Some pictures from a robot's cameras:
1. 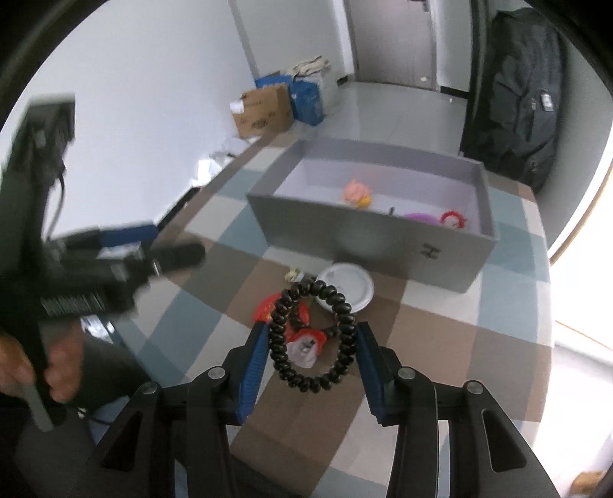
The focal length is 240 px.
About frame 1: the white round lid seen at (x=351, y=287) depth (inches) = 6.6
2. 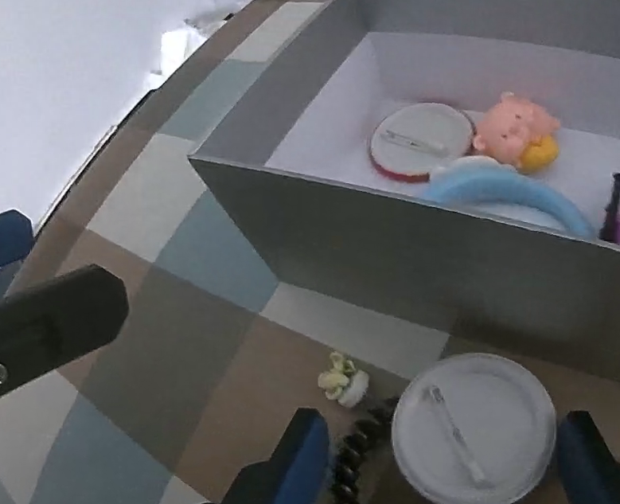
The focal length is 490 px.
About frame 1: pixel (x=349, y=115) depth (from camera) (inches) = 52.1
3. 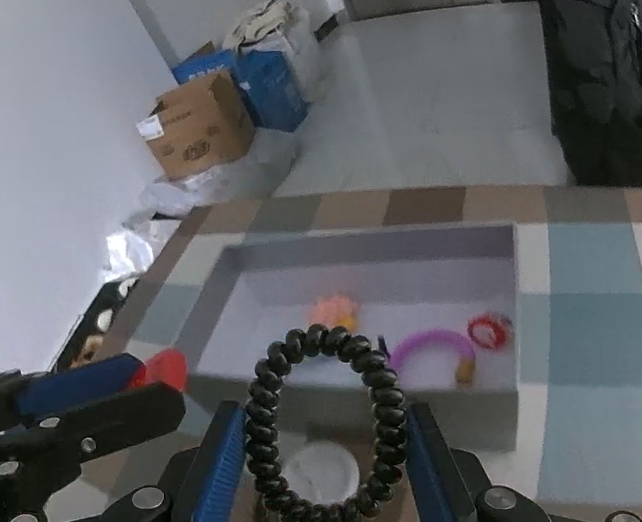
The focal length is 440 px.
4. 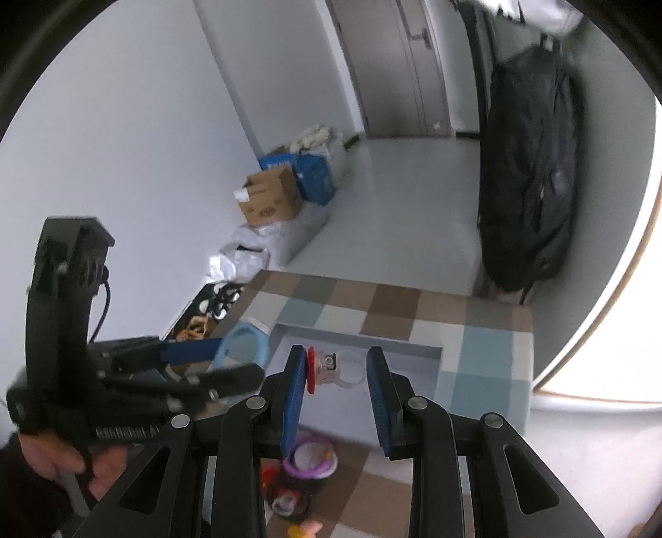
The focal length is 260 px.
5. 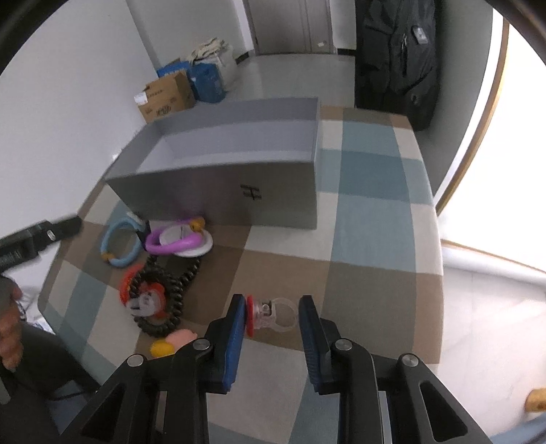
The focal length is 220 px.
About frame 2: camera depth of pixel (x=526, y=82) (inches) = 6.2
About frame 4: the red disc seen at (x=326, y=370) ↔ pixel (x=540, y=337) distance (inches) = 20.3
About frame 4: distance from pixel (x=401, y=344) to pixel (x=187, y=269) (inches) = 42.5
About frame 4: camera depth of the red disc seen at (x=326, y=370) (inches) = 4.7
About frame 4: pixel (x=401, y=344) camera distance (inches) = 8.7
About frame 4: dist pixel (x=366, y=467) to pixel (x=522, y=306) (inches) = 10.3
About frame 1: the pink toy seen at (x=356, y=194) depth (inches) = 8.4
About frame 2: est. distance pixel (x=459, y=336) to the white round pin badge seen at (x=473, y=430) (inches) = 1.3
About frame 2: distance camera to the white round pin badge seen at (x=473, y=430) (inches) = 4.4
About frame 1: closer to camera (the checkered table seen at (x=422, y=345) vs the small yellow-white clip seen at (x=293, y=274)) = checkered table
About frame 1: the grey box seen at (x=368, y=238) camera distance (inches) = 6.1
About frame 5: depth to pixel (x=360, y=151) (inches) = 8.2
